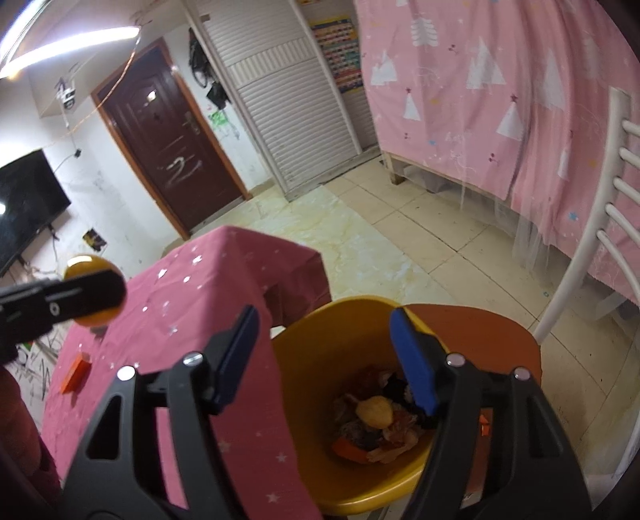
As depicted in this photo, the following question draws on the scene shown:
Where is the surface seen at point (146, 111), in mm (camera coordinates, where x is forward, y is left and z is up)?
(1621, 1728, 1368)

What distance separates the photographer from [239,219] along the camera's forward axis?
2206 mm

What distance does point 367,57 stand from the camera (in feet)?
3.525

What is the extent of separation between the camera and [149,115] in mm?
1658

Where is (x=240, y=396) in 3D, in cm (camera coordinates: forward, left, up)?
(16.2, 6.6, -11.4)

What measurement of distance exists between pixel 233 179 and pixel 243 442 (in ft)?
8.308

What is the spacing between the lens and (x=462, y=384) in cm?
6.1

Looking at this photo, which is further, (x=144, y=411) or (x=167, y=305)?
(x=167, y=305)

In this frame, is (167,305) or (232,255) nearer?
(167,305)

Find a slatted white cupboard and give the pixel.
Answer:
(288, 112)

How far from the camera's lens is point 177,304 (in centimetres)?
21.5

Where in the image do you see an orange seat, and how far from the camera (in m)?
(492, 332), 0.362 m

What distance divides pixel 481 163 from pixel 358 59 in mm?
1509

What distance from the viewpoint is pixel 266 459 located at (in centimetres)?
13.4

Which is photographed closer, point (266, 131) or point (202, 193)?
point (266, 131)

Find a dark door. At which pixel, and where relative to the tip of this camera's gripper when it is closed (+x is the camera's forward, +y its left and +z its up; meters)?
[176,148], offset (1.830, 1.459, 1.061)

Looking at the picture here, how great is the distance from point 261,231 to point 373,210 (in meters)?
0.865

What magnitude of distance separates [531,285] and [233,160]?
2.528 metres

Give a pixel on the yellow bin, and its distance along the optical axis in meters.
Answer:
[320, 360], 0.326 meters

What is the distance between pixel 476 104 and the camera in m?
0.712

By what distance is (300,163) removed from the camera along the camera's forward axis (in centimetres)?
188.6
